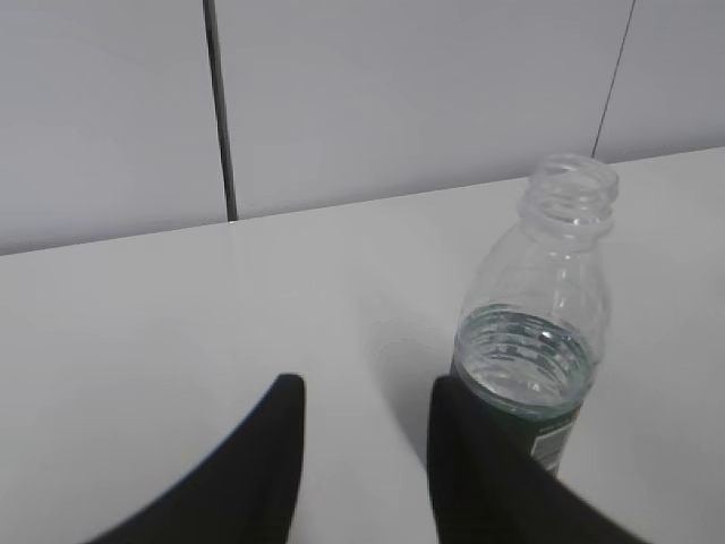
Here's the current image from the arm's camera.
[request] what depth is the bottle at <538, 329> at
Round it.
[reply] 22 cm
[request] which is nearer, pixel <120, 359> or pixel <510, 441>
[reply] pixel <510, 441>
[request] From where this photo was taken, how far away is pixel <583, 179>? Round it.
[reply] 19 cm
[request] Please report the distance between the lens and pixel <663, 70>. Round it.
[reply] 59 cm
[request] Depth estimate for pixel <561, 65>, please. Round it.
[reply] 54 cm
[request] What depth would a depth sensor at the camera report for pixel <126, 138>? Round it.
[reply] 42 cm
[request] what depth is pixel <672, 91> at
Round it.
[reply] 61 cm
